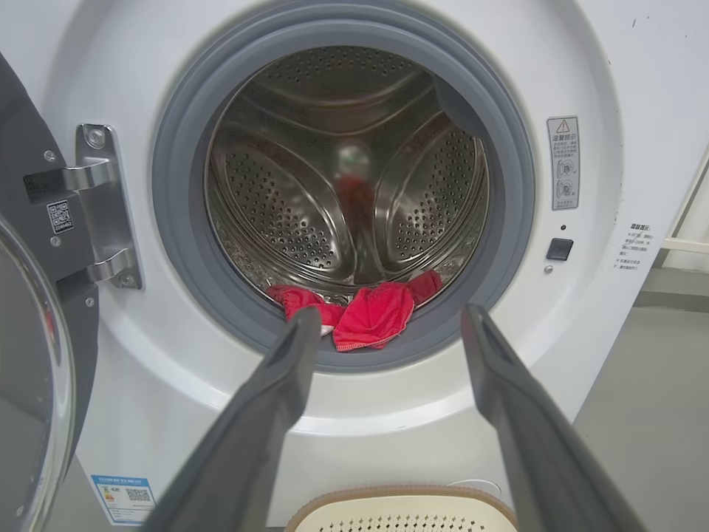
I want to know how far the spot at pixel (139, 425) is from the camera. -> approx. 38.5 centimeters
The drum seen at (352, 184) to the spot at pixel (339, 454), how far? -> approx. 41.6 centimeters
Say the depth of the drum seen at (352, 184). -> approx. 62.8 centimeters
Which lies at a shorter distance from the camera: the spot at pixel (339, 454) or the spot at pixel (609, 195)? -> the spot at pixel (609, 195)
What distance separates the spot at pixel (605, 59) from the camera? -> approx. 23.3 centimeters
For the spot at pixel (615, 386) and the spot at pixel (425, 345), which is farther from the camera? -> the spot at pixel (615, 386)
